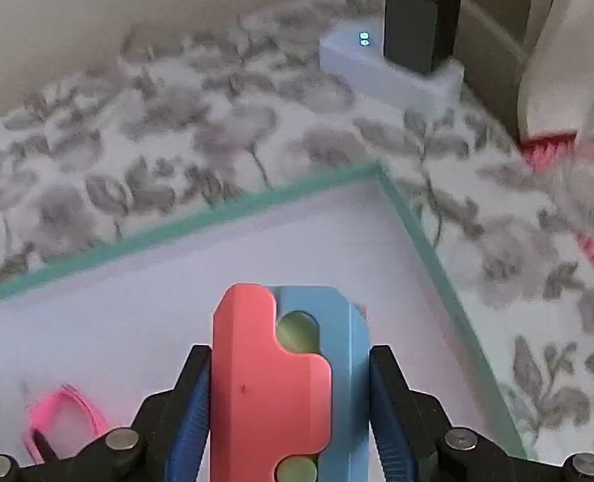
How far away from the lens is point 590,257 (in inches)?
9.66

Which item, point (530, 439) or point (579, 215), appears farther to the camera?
point (579, 215)

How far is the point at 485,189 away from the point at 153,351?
0.236 m

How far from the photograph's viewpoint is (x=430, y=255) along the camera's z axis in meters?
0.226

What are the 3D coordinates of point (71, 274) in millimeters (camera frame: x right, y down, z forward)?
(-145, 22, 255)

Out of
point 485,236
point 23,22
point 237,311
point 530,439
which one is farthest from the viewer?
point 23,22

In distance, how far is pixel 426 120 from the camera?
1.032 ft

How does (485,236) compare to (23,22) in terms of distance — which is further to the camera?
(23,22)

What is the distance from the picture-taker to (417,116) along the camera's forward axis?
318mm

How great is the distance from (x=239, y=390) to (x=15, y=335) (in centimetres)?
23.8

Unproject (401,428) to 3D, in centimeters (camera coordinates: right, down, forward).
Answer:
(2.1, 3.8, 8.1)

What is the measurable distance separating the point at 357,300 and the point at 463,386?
7.6cm

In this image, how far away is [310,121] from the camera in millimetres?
325

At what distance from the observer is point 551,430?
18.9cm

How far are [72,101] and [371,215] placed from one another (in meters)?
0.324

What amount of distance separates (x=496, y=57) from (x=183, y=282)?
359 millimetres

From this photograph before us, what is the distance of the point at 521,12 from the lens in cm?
36.1

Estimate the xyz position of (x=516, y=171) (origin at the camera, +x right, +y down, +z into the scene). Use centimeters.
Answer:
(15.6, -4.9, 28.1)

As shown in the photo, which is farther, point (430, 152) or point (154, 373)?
point (430, 152)

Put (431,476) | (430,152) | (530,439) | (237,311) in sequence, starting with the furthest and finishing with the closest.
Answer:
(430,152), (530,439), (237,311), (431,476)

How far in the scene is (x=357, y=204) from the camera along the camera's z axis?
0.902ft

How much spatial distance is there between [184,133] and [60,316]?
0.559 feet

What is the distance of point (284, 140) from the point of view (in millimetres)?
317
